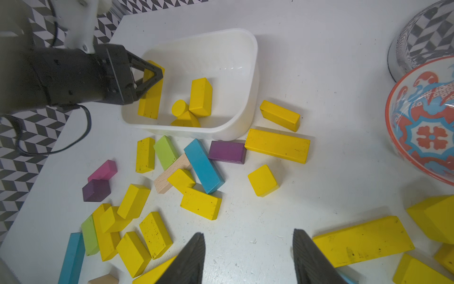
Q1. A curtain drawn sideways across the camera's view hides the small yellow block near <133, 252> sooner than the purple brick near <229, 152>. Was it drawn from the right or left?
A1. left

Q2. If the camera swivels sideways, in which direction, left or right, is the short yellow brick near <155, 233> lost before it is ever centred?
A2. right

Q3. If the purple brick near <229, 152> and the small yellow block near <133, 252> swapped places, would the purple brick near <229, 152> end up farther left in the picture?
A3. yes

Q4. With pixel rows counted downward from the top edge, which has the larger row number, the short yellow brick near <155, 233> or the purple brick near <229, 152>?
A4. the short yellow brick

